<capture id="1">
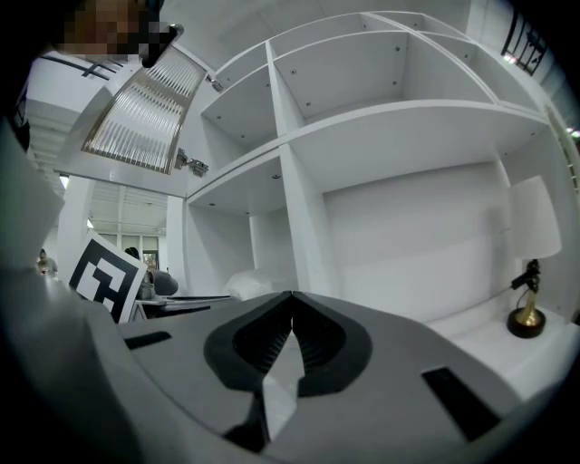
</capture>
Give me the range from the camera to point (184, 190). From where the picture was taken, point (184, 190) is about 27.5 centimeters away.
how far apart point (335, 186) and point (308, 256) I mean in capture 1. As the crow flies, point (335, 186) to point (308, 256) is 26.4 centimeters.
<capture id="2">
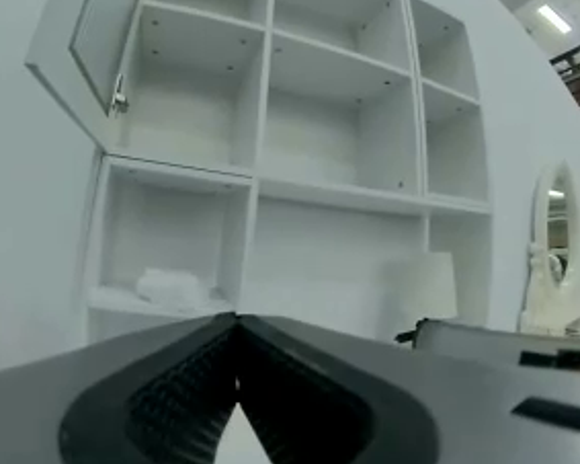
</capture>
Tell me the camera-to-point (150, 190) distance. Seen from the camera, point (150, 190) lies at a depth of 71.1 centimeters.
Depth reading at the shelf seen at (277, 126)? The depth of the shelf seen at (277, 126) is 85.3 centimeters.
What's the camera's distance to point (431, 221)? From the lens, point (431, 221) is about 106.5 centimeters away.
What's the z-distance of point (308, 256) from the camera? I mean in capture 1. The range from the camera to point (308, 256) is 15.6 centimeters.
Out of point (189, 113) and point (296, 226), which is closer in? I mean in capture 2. From the camera's viewpoint, the closer of point (189, 113) and point (296, 226) is point (189, 113).
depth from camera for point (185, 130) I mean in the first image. The camera sees point (185, 130) at a depth of 28.1 centimeters.
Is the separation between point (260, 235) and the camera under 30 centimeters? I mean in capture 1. no
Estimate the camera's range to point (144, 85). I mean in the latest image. The depth of point (144, 85) is 69.4 centimeters.
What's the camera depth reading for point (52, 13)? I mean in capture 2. From the lens, point (52, 13) is about 17.2 centimeters away.
